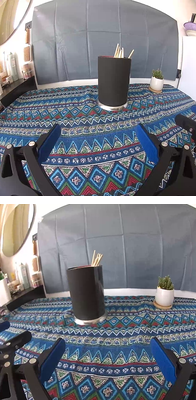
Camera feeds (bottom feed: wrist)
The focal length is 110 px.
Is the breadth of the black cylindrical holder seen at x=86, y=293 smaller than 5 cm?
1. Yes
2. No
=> 2. No
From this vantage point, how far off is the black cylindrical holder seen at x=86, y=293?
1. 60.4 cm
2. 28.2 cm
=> 2. 28.2 cm
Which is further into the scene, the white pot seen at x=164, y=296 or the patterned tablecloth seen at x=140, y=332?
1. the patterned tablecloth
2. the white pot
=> 2. the white pot
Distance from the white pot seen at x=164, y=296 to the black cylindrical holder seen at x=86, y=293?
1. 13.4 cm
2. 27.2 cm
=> 2. 27.2 cm
